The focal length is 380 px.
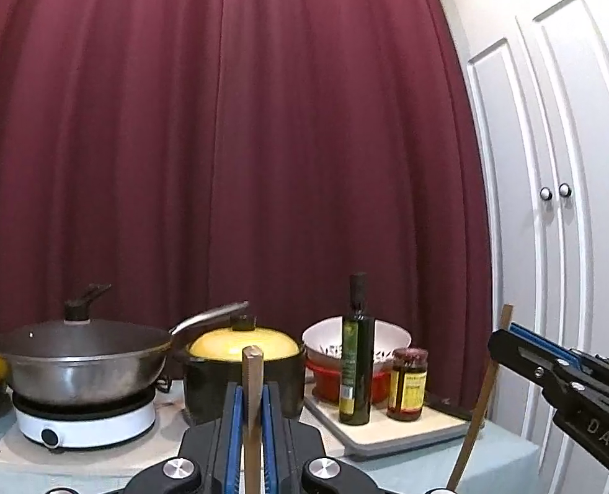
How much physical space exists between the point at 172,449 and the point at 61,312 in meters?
0.533

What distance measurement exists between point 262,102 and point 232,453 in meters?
1.014

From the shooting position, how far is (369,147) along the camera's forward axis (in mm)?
1067

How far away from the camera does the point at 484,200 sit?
3.374ft

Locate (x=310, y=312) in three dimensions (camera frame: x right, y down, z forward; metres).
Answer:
(0.017, 0.172, 1.001)

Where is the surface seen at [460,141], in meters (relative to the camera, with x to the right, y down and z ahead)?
(0.450, -0.311, 1.007)

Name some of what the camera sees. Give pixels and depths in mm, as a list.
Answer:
- white cooker [79,359]: 425 mm
- oil bottle [355,359]: 626 mm

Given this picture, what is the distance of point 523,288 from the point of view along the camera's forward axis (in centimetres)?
99.2

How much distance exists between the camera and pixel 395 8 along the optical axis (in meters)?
1.090

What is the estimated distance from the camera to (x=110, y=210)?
0.870m

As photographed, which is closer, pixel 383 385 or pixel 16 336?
pixel 16 336

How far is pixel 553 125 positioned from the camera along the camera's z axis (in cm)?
86.9

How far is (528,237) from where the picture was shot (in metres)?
0.984

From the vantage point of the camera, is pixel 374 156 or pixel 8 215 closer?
pixel 8 215

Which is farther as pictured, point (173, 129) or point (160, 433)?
point (173, 129)

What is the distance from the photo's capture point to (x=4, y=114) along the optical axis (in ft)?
2.442

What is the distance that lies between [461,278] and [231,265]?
0.605 meters

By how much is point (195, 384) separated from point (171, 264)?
1.463 ft
